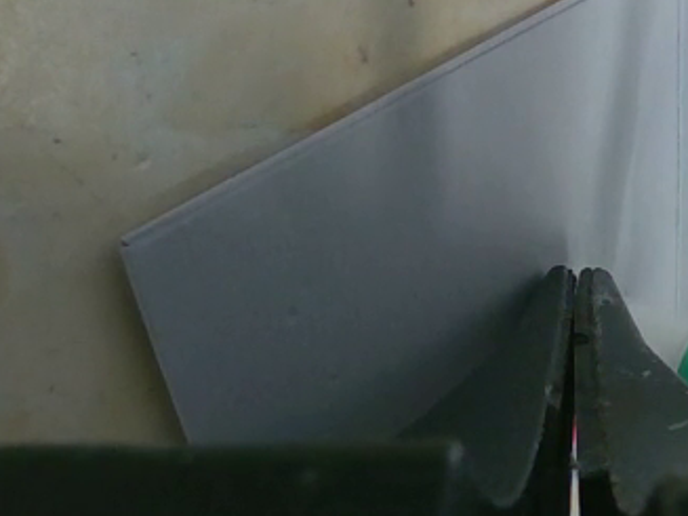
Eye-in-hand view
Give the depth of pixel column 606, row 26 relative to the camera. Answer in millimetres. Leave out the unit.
137
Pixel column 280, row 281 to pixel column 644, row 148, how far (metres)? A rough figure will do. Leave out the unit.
0.08
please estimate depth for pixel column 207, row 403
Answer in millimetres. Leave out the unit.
106
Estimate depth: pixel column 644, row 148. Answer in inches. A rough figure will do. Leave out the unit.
6
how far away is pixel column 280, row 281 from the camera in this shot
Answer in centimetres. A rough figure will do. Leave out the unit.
11
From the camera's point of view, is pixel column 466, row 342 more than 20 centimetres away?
no
